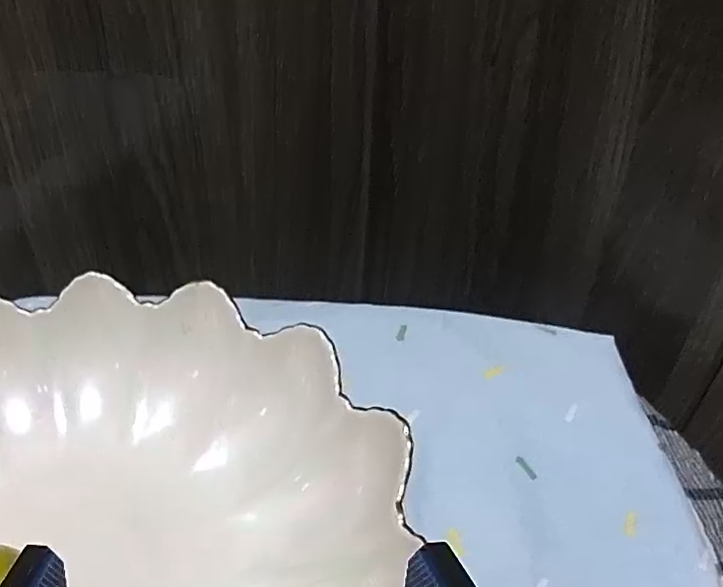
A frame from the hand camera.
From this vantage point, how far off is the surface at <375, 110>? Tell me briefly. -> About 57.1 cm.
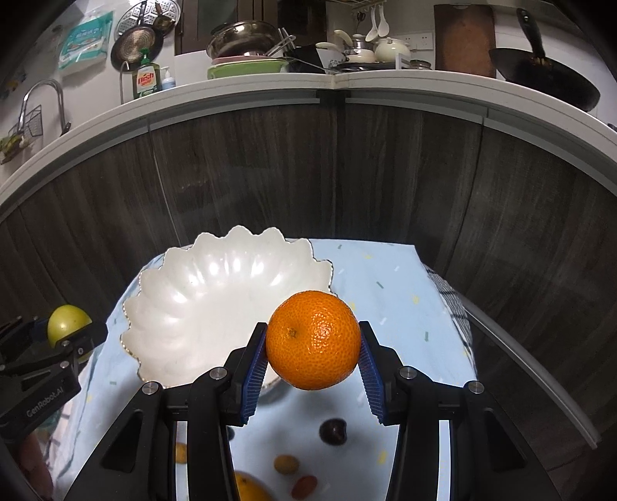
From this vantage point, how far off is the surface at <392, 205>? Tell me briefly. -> About 48.6 cm.
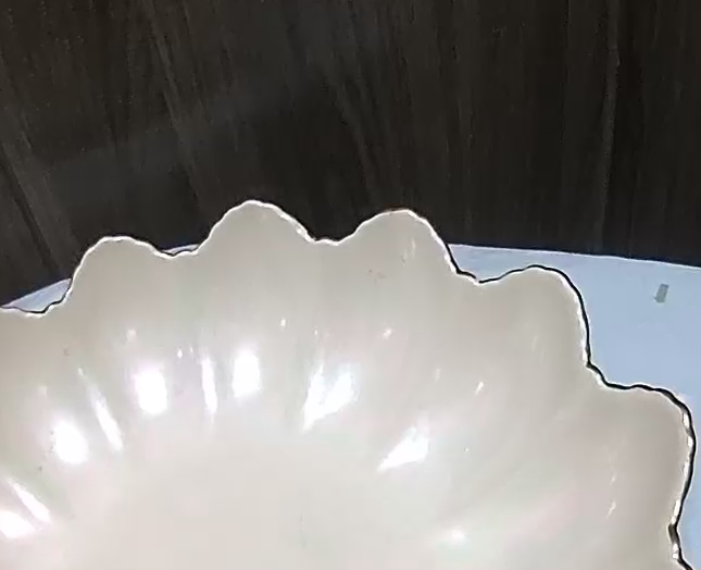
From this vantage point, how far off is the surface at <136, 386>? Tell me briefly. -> About 26.0 cm.
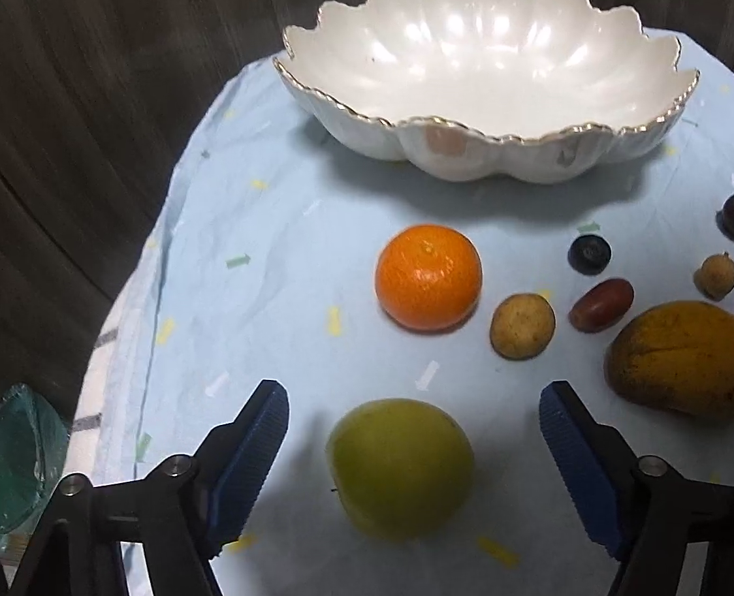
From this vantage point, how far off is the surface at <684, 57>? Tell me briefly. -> About 27.2 cm.
